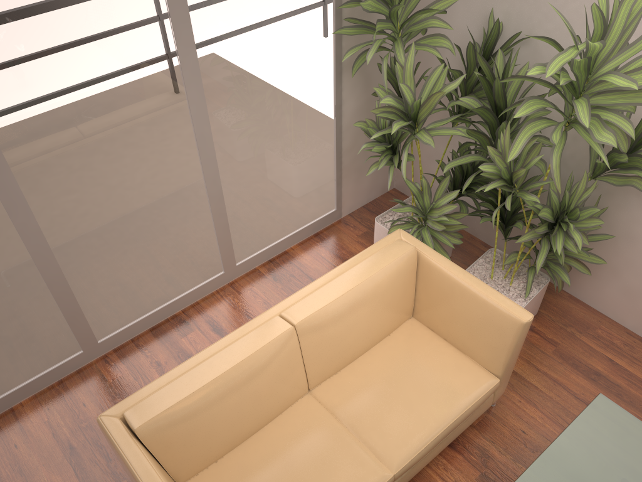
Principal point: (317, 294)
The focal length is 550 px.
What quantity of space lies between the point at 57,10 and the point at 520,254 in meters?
2.58

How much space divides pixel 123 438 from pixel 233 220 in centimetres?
176

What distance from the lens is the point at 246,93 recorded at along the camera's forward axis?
3.09m

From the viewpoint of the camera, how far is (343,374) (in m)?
2.82

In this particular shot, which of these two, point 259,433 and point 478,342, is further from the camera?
point 478,342

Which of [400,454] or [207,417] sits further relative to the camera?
[400,454]

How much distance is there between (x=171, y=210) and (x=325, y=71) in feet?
4.14

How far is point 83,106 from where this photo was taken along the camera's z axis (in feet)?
8.32

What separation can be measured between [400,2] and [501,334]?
1.72 m

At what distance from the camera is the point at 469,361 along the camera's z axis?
2851 millimetres

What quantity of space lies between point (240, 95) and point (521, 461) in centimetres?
248

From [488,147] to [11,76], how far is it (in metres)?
2.12

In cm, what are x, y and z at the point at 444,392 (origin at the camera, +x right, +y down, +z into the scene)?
(62, 48, 270)

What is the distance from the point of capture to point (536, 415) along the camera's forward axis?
3.08 meters

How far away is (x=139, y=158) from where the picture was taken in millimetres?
2874

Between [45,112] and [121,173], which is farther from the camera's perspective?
[121,173]

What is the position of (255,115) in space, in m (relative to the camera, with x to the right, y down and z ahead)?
(-0.36, -1.04, 3.22)

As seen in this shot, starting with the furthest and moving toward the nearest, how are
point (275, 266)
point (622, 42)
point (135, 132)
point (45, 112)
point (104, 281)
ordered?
point (275, 266) > point (104, 281) > point (135, 132) > point (45, 112) > point (622, 42)

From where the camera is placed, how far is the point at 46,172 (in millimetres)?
2592

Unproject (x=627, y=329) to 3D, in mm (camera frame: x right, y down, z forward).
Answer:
(1953, 216, 3484)

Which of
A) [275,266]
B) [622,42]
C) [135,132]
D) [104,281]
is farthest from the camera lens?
[275,266]

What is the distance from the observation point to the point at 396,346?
9.62 ft

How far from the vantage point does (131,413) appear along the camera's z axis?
87.1 inches
